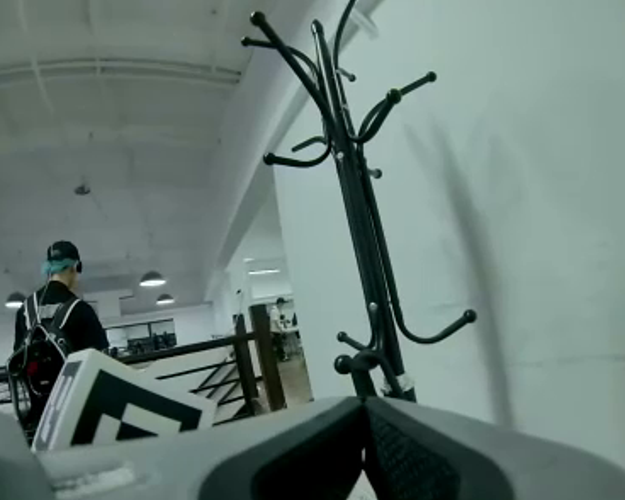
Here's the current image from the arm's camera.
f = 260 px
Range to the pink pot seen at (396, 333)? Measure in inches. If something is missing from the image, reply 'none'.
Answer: none
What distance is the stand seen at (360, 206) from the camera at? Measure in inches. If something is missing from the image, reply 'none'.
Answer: The camera sees the stand seen at (360, 206) at a depth of 16.1 inches.
